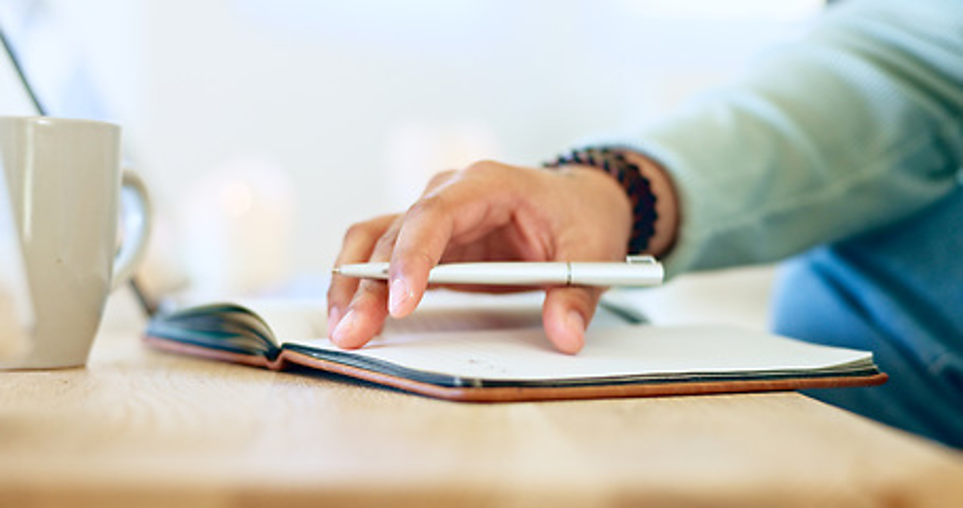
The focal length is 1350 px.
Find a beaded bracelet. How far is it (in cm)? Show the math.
Position in the image: (629, 187)
Opposite edges: (589, 149), (655, 233)
Span in the image = sqrt((655 - 589)^2 + (233 - 149)^2) = 107 px
Physical span ≈ 5.5 cm
Distance from the camera = focal length * physical span / span in the image = 1350 * 5.5 / 107 = 69.4 cm
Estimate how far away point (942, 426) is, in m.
0.735
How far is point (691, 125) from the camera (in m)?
0.768
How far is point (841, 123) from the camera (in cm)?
79.1
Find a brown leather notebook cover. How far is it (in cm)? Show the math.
Position in the image: (506, 388)
Opposite edges: (144, 337), (881, 382)
Span in the image = sqrt((881 - 144)^2 + (382 - 337)^2) = 738 px
Physical span ≈ 27.9 cm
Distance from the camera = focal length * physical span / span in the image = 1350 * 27.9 / 738 = 51.0 cm
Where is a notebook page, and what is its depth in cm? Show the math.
Position in the image: (602, 352)
Opposite edges: (301, 343), (864, 352)
Span in the image = sqrt((864 - 301)^2 + (352 - 343)^2) = 563 px
Physical span ≈ 22.8 cm
Distance from the camera = focal length * physical span / span in the image = 1350 * 22.8 / 563 = 54.7 cm
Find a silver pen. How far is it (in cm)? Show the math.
Position in the image: (530, 274)
Opposite edges: (335, 274), (661, 274)
Span in the image = 661 - 335 = 326 px
Physical span ≈ 13.7 cm
Distance from the camera = focal length * physical span / span in the image = 1350 * 13.7 / 326 = 56.7 cm
